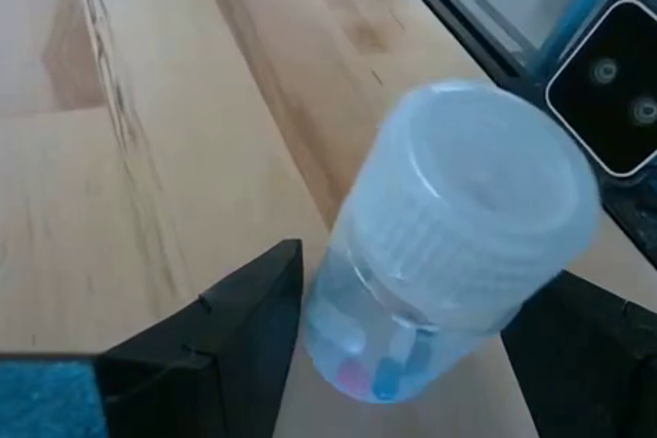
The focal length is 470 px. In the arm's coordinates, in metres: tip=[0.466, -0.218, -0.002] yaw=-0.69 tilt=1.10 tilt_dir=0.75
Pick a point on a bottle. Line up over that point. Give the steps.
Bottle: at (471, 208)
Spot straight below the gripper: (404, 264)
Error right in the picture ≈ -0.007 m, after correcting for the viewing angle (in raw pixels, the point is right of the landing spot)
Error up in the picture ≈ -0.020 m, after correcting for the viewing angle (in raw pixels, the point is above the landing spot)
Picture right, in the arm's axes = (cos(yaw), sin(yaw)) = (cos(-0.69), sin(-0.69)) = (0.771, -0.637)
Picture up, in the arm's axes = (-sin(yaw), cos(yaw)) = (0.637, 0.771)
Move = error right × picture right + error up × picture up = -0.007 × (0.771, -0.637) + (-0.020) × (0.637, 0.771) = (-0.018, -0.011) m
Target = tip + move = (0.466, -0.218) + (-0.018, -0.011) = (0.448, -0.229) m
Distance to move = √((-0.018)² + (-0.011)²) = 0.021 m
Lined up already (within 0.02 m)? 0.021 ≥ 0.02, so no
